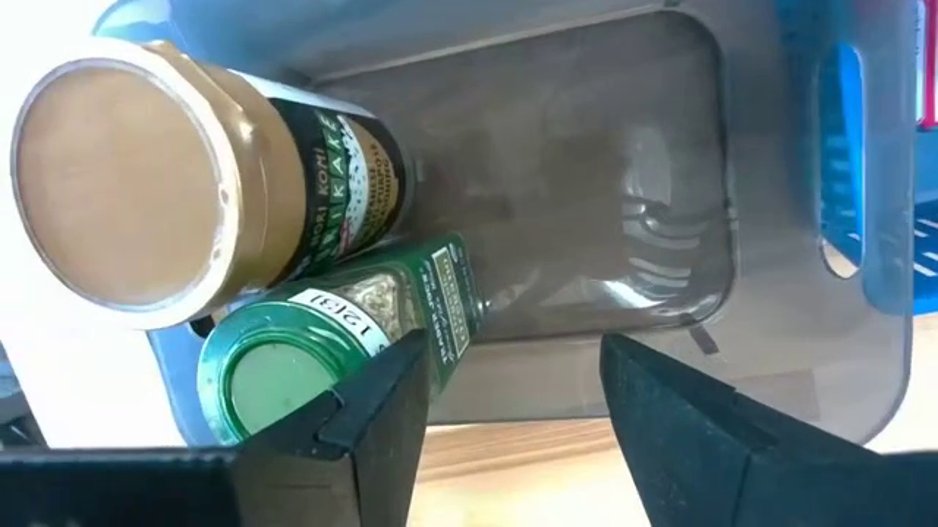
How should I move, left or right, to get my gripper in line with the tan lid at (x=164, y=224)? Left.
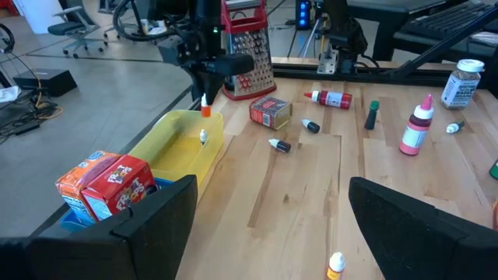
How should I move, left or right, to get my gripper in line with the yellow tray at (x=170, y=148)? Left.
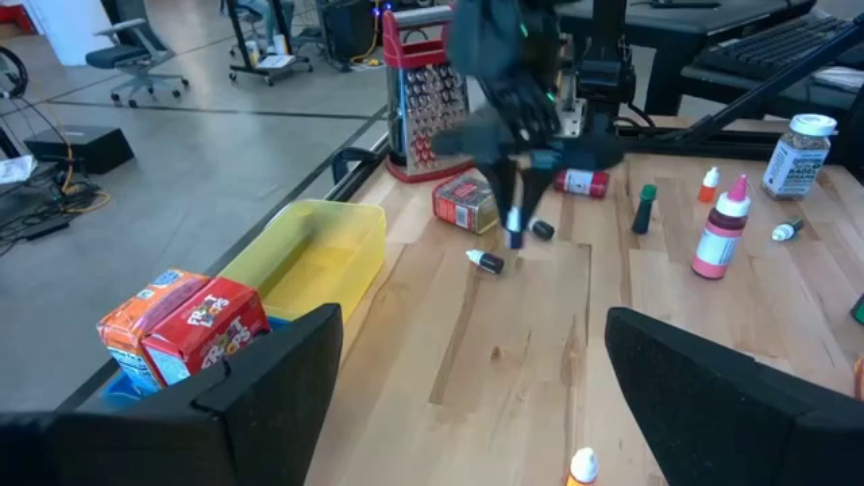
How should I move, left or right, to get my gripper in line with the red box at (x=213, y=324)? Left.
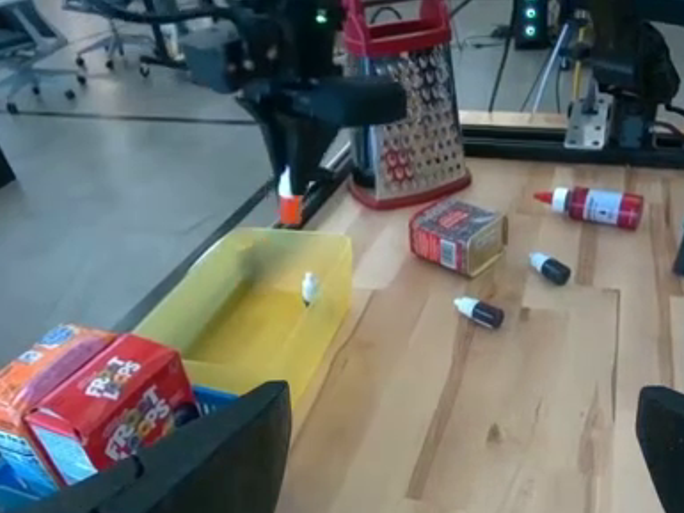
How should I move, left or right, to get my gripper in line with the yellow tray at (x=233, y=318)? Left.
